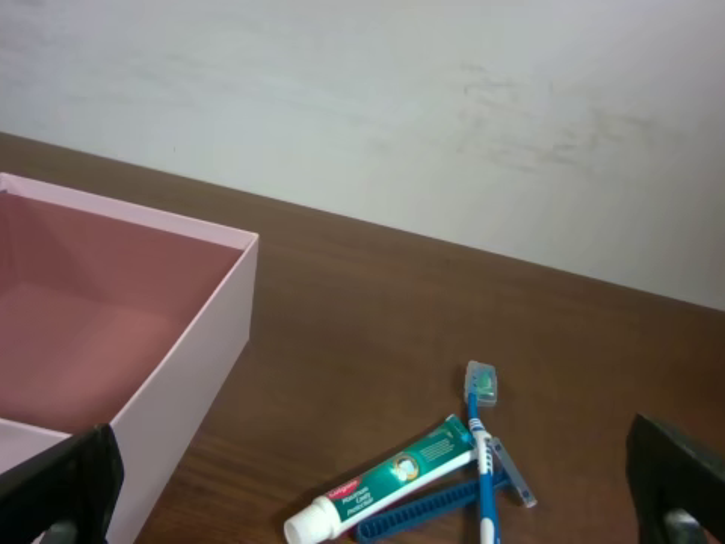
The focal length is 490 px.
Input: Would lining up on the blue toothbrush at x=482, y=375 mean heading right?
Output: yes
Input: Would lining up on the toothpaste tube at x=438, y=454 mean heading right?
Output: yes
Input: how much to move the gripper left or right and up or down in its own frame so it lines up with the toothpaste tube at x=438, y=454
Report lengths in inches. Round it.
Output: right: 2 in and down: 6 in
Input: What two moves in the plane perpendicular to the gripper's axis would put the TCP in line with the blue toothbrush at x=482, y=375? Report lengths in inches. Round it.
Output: right: 4 in and down: 6 in
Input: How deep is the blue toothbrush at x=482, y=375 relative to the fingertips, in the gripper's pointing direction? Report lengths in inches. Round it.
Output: approximately 9 in
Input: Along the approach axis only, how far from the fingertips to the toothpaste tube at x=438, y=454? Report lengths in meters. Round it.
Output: approximately 0.16 m
